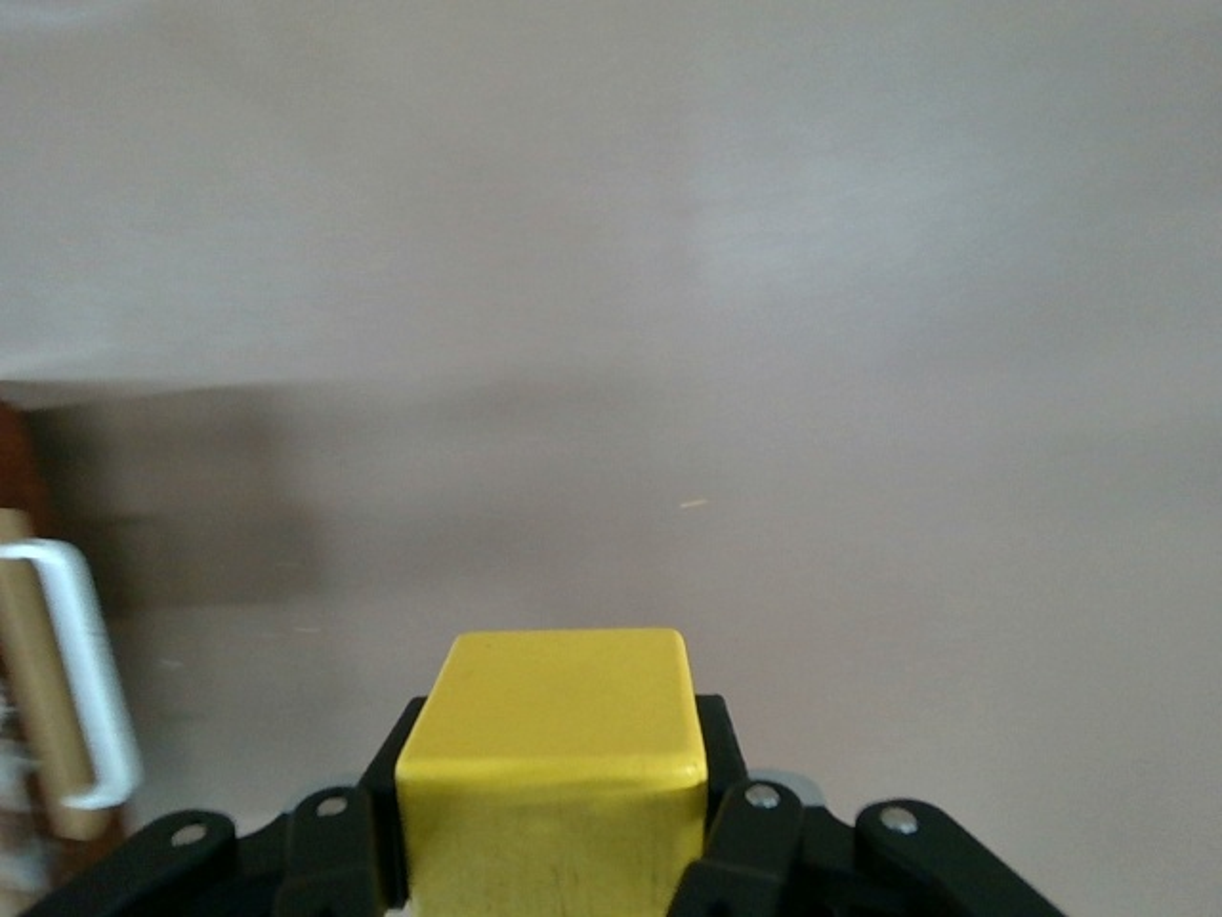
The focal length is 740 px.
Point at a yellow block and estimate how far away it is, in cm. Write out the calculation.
Pixel: (554, 774)
Opposite edges: (398, 772), (705, 772)
Apparent size = 705 - 398 = 307 px
Real size ≈ 5.1 cm
Distance = focal length · real size / apparent size = 740 · 5.1 / 307 = 12.3 cm
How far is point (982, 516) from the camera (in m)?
0.524
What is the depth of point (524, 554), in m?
0.552
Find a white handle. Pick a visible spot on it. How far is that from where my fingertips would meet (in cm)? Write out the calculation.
Where the fingertips would meet: at (567, 730), depth ≈ 16.4 cm
White handle: at (62, 568), depth ≈ 41.8 cm
Ahead = object depth - fingertip depth = 41.8 - 16.4 = 25.4 cm
Right of the fingertips ≈ -30.6 cm
Down from the fingertips ≈ 0.1 cm
Total distance = √(ahead² + right² + down²) = √(25.4² + (-30.6)² + 0.1²) = 39.8 cm
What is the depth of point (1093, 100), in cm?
46.3
